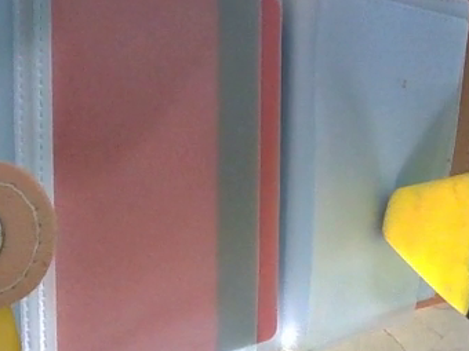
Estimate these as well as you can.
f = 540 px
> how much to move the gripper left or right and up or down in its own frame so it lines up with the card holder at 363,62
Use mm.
28 to the right; 25 up
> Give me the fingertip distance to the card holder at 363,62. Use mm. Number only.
74
